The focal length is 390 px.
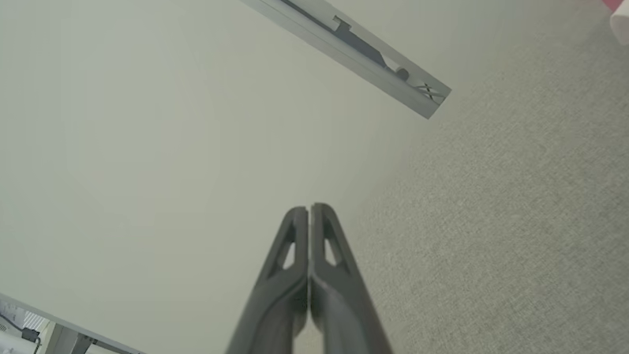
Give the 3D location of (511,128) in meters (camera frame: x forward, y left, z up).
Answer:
(0.298, -0.150, 0.037)

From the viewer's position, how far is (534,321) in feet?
0.663

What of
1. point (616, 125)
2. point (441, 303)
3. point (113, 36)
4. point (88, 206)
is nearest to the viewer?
point (616, 125)

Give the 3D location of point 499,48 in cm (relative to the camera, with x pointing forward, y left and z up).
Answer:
(38.8, -18.3, 12.7)

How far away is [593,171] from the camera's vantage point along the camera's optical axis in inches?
8.44

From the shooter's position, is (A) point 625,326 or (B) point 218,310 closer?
(A) point 625,326

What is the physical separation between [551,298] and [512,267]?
0.032m

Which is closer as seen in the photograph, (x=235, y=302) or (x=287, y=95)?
(x=287, y=95)

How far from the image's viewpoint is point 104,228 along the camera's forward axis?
3.064 feet

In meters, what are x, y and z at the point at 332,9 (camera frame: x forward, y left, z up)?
(0.701, -0.031, 0.301)

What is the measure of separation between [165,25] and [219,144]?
0.250 metres

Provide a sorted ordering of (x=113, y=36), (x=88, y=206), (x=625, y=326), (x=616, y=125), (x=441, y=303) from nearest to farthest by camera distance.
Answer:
(x=625, y=326) → (x=616, y=125) → (x=441, y=303) → (x=113, y=36) → (x=88, y=206)

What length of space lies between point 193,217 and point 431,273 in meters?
0.721

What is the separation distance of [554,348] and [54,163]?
981 millimetres

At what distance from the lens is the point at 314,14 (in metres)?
0.710

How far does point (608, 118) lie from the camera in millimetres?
223

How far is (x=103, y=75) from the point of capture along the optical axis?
769mm

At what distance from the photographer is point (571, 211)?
0.214m

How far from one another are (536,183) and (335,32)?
558 mm

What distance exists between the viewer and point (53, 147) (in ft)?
2.757

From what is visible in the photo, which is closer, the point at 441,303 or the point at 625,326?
the point at 625,326

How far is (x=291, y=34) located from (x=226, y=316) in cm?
73.5

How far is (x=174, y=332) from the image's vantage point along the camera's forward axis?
3.502 ft
